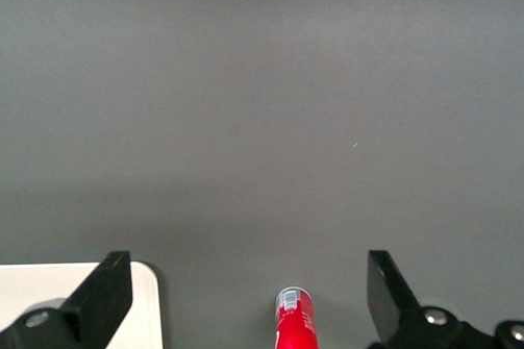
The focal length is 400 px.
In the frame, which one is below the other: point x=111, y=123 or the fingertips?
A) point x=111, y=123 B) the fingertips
B) the fingertips

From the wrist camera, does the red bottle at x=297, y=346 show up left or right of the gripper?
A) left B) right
B) right

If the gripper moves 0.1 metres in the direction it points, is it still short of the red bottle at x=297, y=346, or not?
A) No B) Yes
B) Yes

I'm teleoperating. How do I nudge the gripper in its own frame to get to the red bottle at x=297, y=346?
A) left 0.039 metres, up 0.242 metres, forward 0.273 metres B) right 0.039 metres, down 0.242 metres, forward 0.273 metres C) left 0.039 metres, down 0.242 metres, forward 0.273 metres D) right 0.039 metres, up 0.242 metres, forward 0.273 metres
B) right 0.039 metres, down 0.242 metres, forward 0.273 metres

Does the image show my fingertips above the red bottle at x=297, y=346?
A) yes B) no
A) yes

